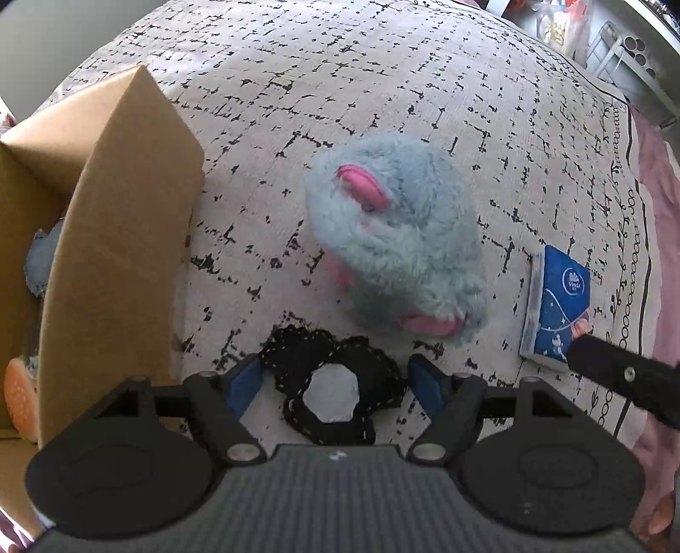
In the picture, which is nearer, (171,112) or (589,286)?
(171,112)

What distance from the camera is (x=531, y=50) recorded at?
300 mm

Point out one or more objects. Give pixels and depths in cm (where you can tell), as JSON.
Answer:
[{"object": "bedspread", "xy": [340, 76], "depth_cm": 23.7}, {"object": "black lace scrunchie", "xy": [329, 385]}]

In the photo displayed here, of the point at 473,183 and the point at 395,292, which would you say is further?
the point at 473,183

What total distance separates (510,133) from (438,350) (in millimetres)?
204

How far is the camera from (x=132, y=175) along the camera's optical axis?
109 mm

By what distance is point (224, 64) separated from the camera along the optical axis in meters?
0.248

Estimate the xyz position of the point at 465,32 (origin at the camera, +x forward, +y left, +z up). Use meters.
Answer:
(0.294, -0.171, 0.332)

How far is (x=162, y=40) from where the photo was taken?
0.271 m

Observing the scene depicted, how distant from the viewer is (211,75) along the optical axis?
0.239 m

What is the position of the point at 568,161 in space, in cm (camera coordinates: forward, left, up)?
(22.8, -22.5, 11.8)

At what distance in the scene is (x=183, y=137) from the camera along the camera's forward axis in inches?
5.75

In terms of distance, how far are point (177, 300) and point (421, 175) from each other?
0.478 feet

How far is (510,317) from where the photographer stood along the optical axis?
0.177m

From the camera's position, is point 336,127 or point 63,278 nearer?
point 63,278

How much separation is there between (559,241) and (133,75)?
0.948ft

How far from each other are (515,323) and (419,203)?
110 millimetres

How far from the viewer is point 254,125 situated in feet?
0.700
